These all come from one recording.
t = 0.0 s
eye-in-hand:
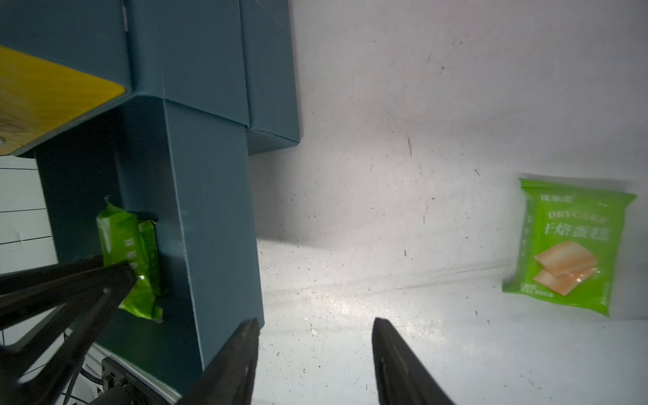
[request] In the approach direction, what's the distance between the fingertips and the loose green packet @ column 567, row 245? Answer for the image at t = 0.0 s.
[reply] Around 2.2in
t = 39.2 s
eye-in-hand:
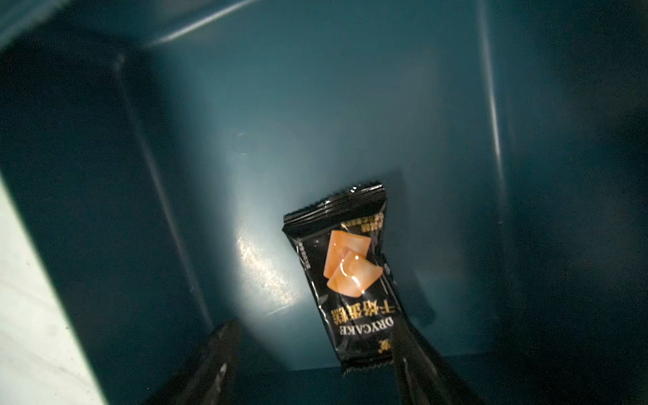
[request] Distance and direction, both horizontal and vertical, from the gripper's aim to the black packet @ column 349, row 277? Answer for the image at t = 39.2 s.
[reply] Right by 0.6in / up by 0.3in
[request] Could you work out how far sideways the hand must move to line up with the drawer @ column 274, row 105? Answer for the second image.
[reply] Left by 1.0in
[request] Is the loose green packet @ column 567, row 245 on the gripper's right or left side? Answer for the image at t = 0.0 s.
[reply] Right
